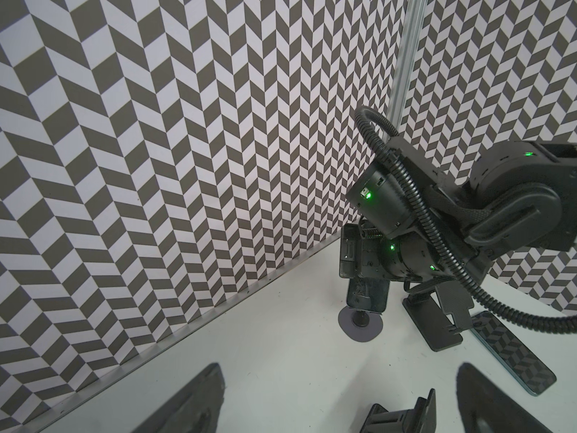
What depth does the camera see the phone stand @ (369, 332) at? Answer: approximately 42.0 centimetres
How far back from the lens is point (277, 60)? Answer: approximately 40.6 centimetres
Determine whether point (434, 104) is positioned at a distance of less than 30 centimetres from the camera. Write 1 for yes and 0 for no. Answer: 0
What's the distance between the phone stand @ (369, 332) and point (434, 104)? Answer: approximately 55.2 centimetres
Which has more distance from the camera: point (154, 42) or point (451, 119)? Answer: point (451, 119)
